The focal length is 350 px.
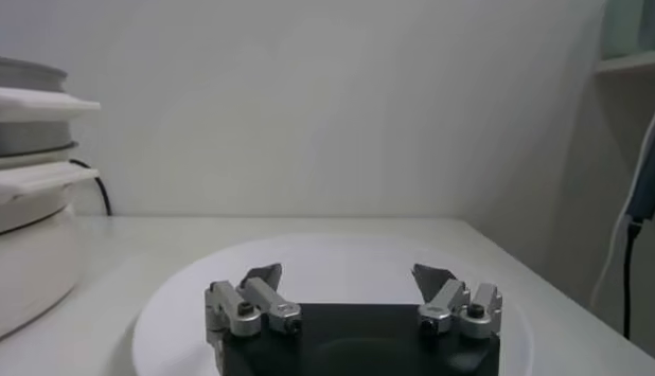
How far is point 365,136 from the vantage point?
0.626m

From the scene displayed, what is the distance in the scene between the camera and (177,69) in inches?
22.72

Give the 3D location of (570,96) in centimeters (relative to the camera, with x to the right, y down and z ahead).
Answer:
(45.3, -16.9, 63.4)

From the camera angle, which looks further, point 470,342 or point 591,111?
point 591,111

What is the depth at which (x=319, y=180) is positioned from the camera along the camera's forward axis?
641 mm

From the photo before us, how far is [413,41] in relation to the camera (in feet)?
1.944

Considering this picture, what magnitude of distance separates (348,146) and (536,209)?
1.316 ft

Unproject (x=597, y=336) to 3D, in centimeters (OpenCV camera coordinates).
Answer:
(23.8, 13.1, 29.9)

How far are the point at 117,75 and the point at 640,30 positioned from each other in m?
0.871

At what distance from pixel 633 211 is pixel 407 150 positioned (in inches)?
13.39

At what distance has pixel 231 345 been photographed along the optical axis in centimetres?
13.5

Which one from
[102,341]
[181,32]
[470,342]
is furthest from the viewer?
[181,32]

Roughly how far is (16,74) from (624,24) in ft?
2.740

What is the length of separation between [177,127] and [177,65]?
0.103m

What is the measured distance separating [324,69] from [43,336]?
501mm

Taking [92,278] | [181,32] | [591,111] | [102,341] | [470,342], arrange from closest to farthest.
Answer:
[470,342] → [102,341] → [92,278] → [181,32] → [591,111]

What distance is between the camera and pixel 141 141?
60.3cm

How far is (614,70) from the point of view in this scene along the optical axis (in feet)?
1.955

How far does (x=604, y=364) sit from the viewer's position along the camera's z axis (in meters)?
0.265

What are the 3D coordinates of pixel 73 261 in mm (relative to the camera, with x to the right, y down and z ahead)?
(-259, 75, 355)

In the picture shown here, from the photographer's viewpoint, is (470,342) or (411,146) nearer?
(470,342)

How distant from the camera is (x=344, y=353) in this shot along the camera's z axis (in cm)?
13.0
